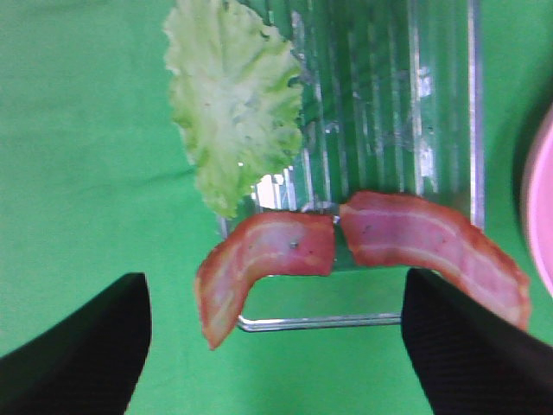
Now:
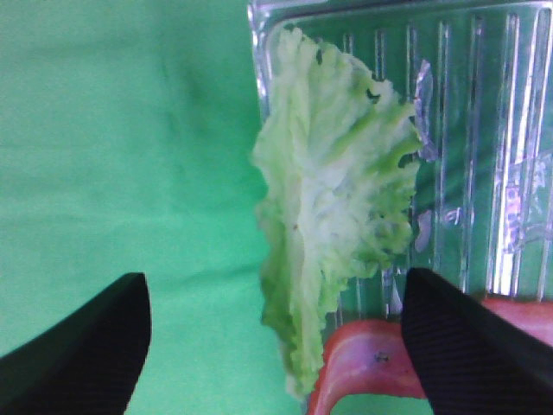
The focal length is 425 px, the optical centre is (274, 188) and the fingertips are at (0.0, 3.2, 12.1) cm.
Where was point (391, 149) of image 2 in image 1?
[282, 74]
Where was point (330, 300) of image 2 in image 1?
[248, 187]
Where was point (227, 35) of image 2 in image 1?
out of view
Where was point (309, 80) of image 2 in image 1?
[219, 19]
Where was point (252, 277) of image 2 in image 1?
[194, 178]
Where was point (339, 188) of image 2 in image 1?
[248, 103]
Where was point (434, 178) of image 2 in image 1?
[313, 98]
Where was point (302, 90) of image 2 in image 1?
[214, 24]
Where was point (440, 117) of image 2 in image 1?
[312, 52]
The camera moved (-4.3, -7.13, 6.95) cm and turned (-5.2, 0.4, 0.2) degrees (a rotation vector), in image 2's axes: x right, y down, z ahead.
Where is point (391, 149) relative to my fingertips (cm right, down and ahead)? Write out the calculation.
Match in image 1: (282, 74)
Lens distortion: small
Without the rotation = (282, 74) rotated by (5.2, -0.4, -0.2) degrees = (279, 31)
Shift in y = 31 - 149 = -118 px
Pixels from centre = 31 - 188 = -157 px
Depth = (focal length · move down - pixels from centre · move ahead) / shift = (425 · (-7.13) - (-157) · 6.95) / (-118) = (-3030.25 - (-1091.15)) / (-118) = -1939.1 / (-118) = 16.4 cm
Right of the camera = (x - centre x) · depth / focal length = (391 - 274) · 16.4 / 425 = 4.5 cm
Down from the camera = (y - centre y) · depth / focal length = (149 - 188) · 16.4 / 425 = -1.5 cm
Offset = (right, down, depth) - fingertips = (4.5, -1.5, 16.4) - (0.0, 3.2, 12.1) = (4.5, -4.7, 4.3) cm
If I closed now, would that point be between the fingertips? no
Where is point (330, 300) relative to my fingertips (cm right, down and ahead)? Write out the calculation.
Match in image 1: (248, 187)
Lens distortion: small
Without the rotation = (248, 187) rotated by (5.2, -0.4, -0.2) degrees = (245, 148)
Shift in y = 148 - 300 = -152 px
Pixels from centre = 148 - 188 = -40 px
Depth = (focal length · move down - pixels from centre · move ahead) / shift = (425 · (-7.13) - (-40) · 6.95) / (-152) = (-3030.25 - (-278)) / (-152) = -2752.25 / (-152) = 18.1 cm
Right of the camera = (x - centre x) · depth / focal length = (330 - 274) · 18.1 / 425 = 2.4 cm
Down from the camera = (y - centre y) · depth / focal length = (300 - 188) · 18.1 / 425 = 4.8 cm
Offset = (right, down, depth) - fingertips = (2.4, 4.8, 18.1) - (0.0, 3.2, 12.1) = (2.4, 1.6, 6.0) cm
If I closed now, would that point be between the fingertips? no
